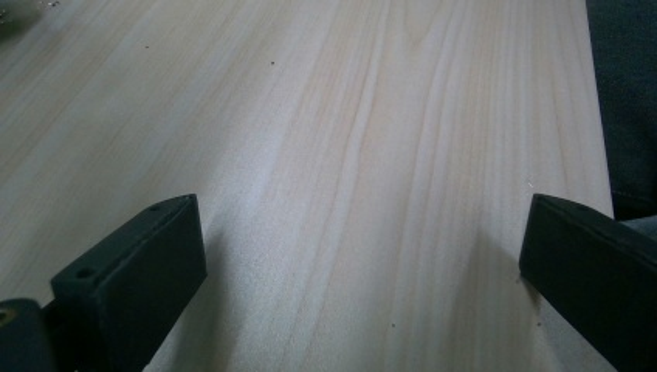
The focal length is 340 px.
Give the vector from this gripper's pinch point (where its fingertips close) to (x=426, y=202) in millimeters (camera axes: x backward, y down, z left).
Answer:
(5, -2, -22)

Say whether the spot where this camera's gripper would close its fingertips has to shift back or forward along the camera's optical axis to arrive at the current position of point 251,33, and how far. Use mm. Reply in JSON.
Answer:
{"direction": "forward", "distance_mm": 30}

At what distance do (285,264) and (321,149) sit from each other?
41 millimetres

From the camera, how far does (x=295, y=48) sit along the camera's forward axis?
0.457 ft

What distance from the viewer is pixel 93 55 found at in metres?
0.136

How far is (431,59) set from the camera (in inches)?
5.41

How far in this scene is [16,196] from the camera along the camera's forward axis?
0.350ft

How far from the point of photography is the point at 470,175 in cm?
11.3

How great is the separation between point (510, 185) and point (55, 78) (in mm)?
173

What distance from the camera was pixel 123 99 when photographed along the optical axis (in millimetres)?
125

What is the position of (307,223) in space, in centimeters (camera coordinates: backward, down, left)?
(-10.4, 1.2, 0.7)

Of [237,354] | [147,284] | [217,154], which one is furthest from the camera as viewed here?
[217,154]

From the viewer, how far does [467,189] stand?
0.362 feet

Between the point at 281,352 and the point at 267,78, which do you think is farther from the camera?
the point at 267,78

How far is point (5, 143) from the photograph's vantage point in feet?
0.380

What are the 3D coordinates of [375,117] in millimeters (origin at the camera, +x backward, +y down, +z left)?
(-124, -25, -17)

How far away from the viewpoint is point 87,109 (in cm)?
12.3

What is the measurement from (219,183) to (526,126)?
111 mm

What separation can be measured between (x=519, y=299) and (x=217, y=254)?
0.288 ft

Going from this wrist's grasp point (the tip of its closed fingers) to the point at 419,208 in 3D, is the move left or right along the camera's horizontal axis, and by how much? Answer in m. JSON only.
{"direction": "right", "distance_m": 0.019}

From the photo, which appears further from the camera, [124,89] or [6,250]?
[124,89]

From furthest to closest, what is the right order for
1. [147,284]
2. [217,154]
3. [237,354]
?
[217,154] → [237,354] → [147,284]

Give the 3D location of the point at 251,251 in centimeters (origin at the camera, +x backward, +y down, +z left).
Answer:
(-10.0, 1.9, 2.3)

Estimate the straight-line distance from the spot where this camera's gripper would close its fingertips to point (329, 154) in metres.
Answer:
0.021

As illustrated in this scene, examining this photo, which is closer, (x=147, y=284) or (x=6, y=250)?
(x=147, y=284)

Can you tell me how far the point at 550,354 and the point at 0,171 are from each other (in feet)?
0.577
